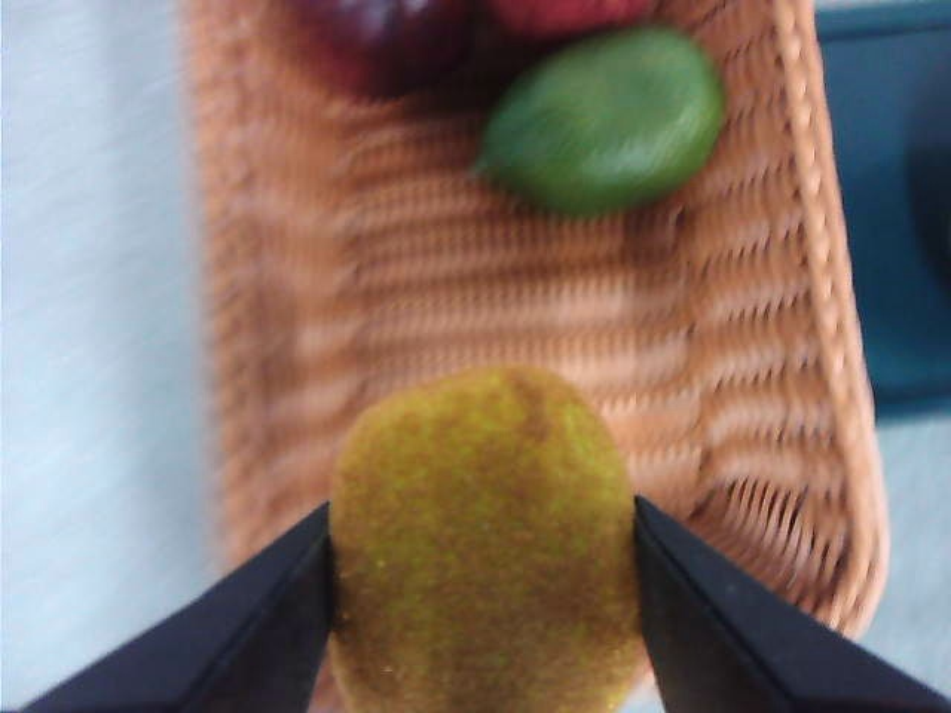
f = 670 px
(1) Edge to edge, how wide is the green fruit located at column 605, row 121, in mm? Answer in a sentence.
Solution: Edge to edge, the green fruit located at column 605, row 121 spans 57 millimetres.
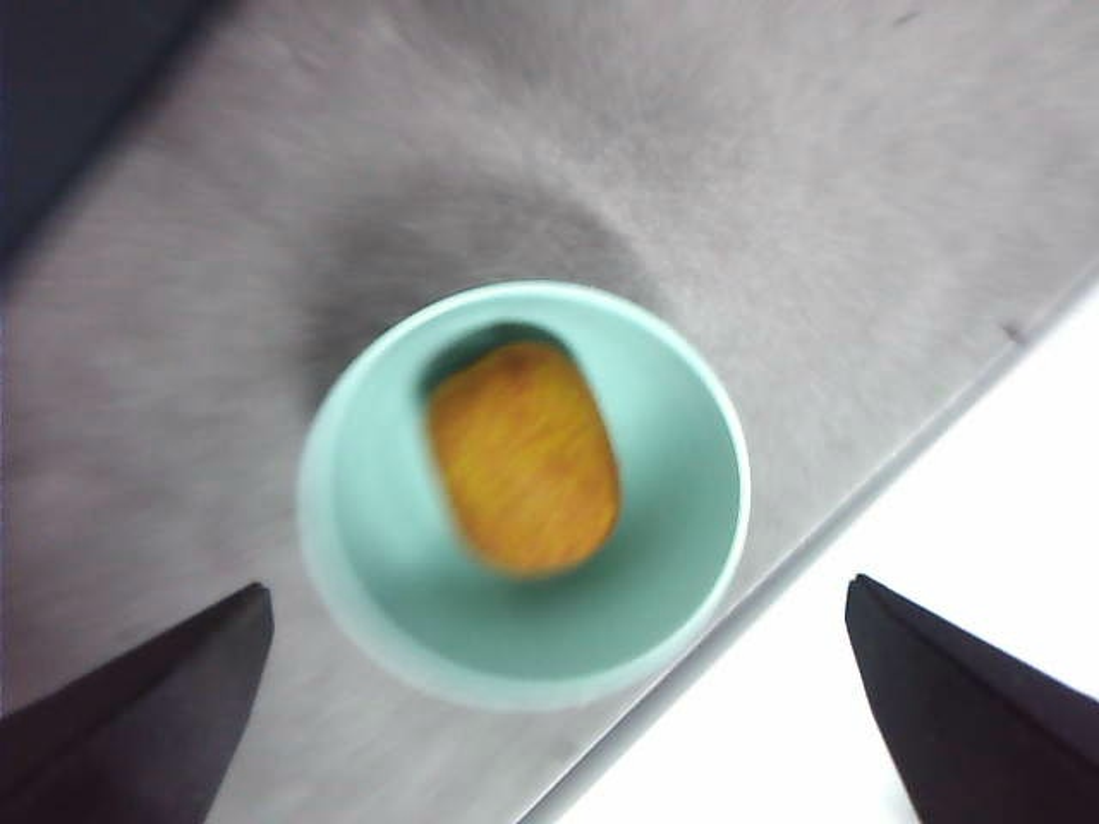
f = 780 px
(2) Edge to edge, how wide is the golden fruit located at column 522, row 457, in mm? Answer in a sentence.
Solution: Edge to edge, the golden fruit located at column 522, row 457 spans 52 millimetres.
